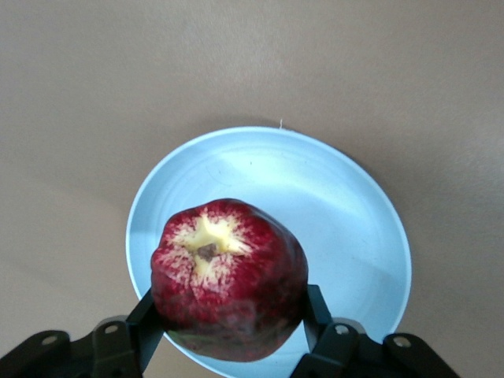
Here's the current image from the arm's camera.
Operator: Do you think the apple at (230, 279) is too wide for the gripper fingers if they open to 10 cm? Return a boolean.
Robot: false
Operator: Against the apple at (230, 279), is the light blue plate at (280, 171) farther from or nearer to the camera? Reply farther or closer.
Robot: farther
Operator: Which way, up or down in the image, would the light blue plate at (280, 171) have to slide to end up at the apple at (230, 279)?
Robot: down
